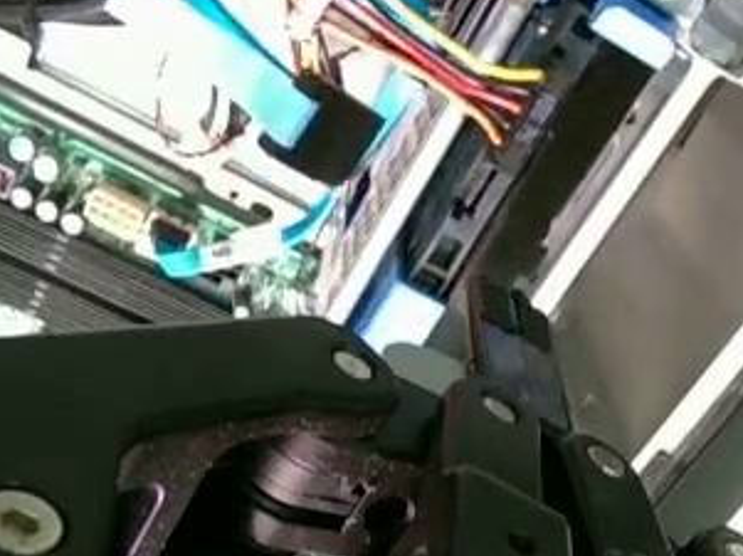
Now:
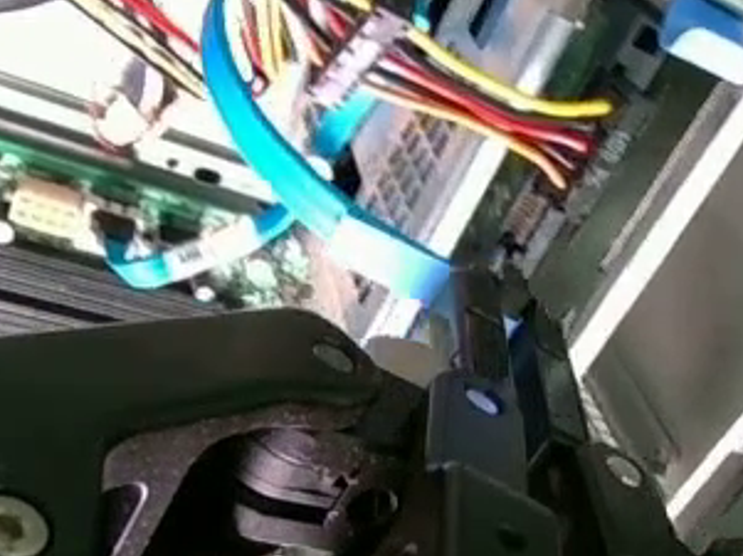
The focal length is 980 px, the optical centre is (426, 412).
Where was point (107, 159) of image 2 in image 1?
[178, 181]
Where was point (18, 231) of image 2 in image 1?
[89, 227]
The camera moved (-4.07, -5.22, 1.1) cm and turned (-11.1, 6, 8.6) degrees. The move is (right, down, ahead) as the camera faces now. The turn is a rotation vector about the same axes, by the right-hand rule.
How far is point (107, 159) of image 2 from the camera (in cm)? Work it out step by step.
Same point in image 1: (178, 181)
Lens distortion: small
Corrected for the turn = (178, 181) rotated by (11.1, -6, -8.6) degrees = (-6, 10)
Parallax in y = 10 - 159 = -149 px
Pixels from centre = 10 - 412 = -402 px
Depth = (focal length * move down - pixels from centre * move ahead) / parallax = (980 * (-5.22) - (-402) * 1.1) / (-149) = (-5115.6 - (-442.2)) / (-149) = -4673.4 / (-149) = 31.4 cm
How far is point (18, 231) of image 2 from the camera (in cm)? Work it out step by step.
Same point in image 1: (89, 227)
Lens distortion: small
Corrected for the turn = (89, 227) rotated by (11.1, -6, -8.6) degrees = (-95, 75)
Parallax in y = 75 - 231 = -156 px
Pixels from centre = 75 - 412 = -337 px
Depth = (focal length * move down - pixels from centre * move ahead) / parallax = (980 * (-5.22) - (-337) * 1.1) / (-156) = (-5115.6 - (-370.7)) / (-156) = -4744.9 / (-156) = 30.4 cm
